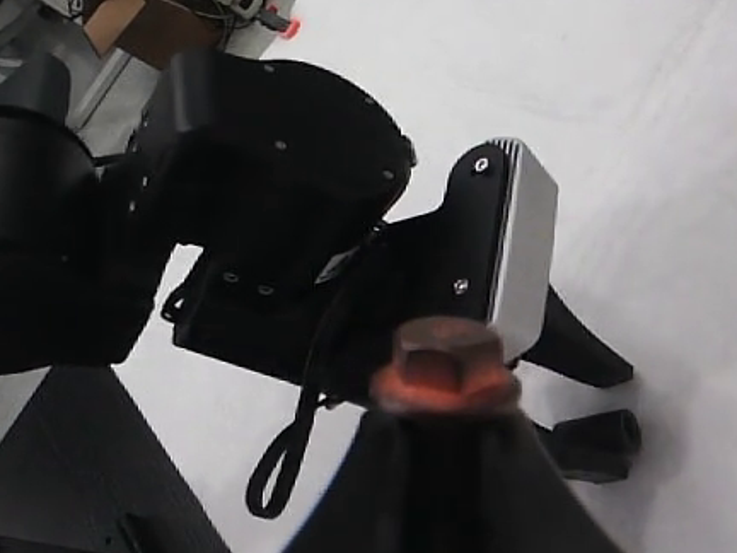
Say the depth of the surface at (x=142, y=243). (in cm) 24.2 cm
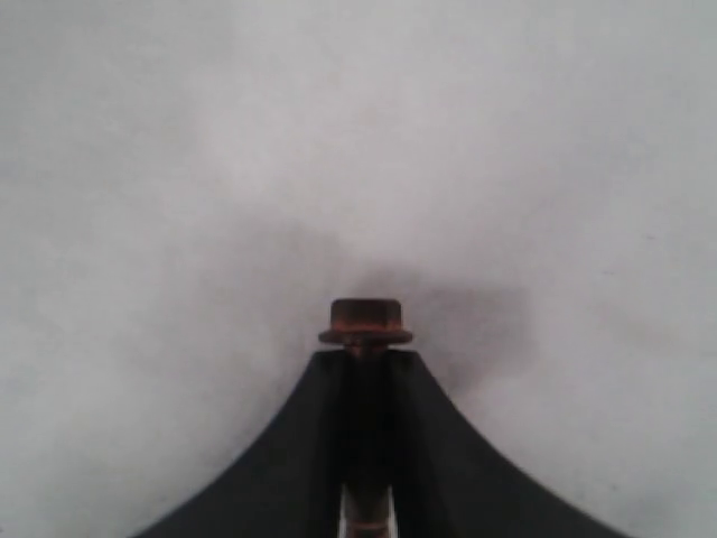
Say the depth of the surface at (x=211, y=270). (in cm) 12.5 cm
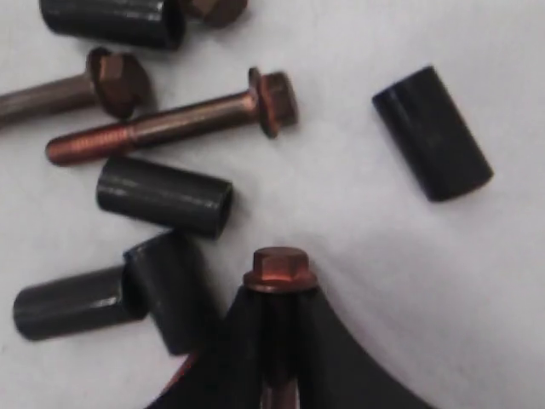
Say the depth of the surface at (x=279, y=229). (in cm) 12.9 cm
